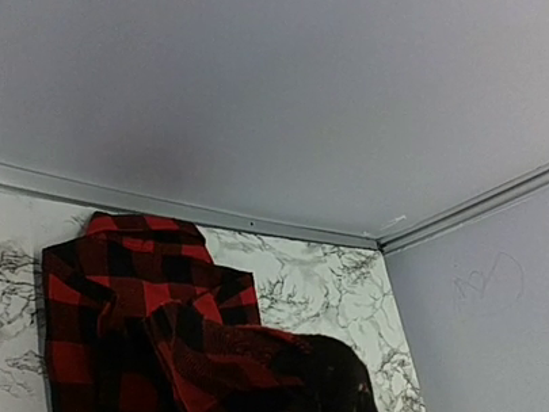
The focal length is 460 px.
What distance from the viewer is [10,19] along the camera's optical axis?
0.258 meters

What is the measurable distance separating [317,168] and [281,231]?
160 mm

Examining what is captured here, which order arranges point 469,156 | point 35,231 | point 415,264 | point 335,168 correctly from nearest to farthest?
1. point 35,231
2. point 335,168
3. point 469,156
4. point 415,264

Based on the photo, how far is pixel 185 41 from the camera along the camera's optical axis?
0.318 m

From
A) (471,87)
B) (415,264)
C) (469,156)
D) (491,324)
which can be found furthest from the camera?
(415,264)

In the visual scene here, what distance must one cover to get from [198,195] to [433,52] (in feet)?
1.084

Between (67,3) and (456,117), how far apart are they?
1.400ft

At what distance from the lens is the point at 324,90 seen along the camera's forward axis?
1.341 ft

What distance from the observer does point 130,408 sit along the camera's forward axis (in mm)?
388

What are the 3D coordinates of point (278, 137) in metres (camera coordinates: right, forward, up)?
(0.004, 0.473, 0.071)

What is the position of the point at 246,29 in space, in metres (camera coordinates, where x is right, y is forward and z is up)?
(-0.023, 0.317, 0.128)

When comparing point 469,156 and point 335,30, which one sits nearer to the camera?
point 335,30

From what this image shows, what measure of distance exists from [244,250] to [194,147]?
0.671 feet

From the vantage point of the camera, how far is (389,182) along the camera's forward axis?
653mm

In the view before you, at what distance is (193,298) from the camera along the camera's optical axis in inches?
19.93

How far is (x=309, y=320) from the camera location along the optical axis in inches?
25.95

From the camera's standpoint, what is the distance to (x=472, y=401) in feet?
2.555

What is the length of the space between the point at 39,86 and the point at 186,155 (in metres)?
0.179

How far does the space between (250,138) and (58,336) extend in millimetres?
268

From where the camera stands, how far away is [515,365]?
0.735 m

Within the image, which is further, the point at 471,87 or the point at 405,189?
the point at 405,189

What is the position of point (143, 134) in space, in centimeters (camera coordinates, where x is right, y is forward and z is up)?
(-12.6, 42.1, 6.6)

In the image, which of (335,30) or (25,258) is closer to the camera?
(335,30)
